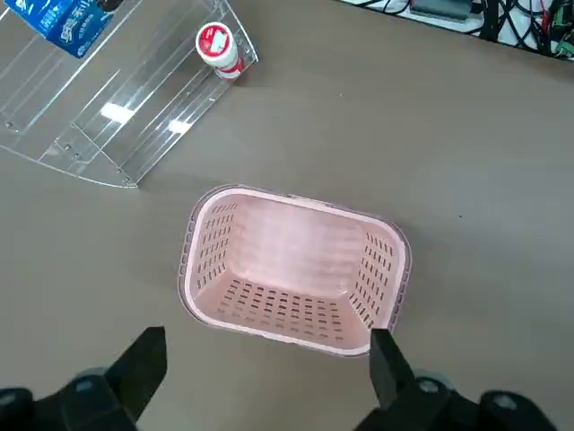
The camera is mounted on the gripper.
[request] need the TCP aimed at the blue packet located at (63, 19), camera frame up or down?
[reply] Up
[request] how far forward must the claw go to be level with the blue packet located at (63, 19)
Measure in centimeters.
[reply] 22.9 cm
[request] To get my fingers lined up with the blue packet located at (63, 19), which way and how far do I move sideways (centimeters)?
[reply] Left 22.9 cm
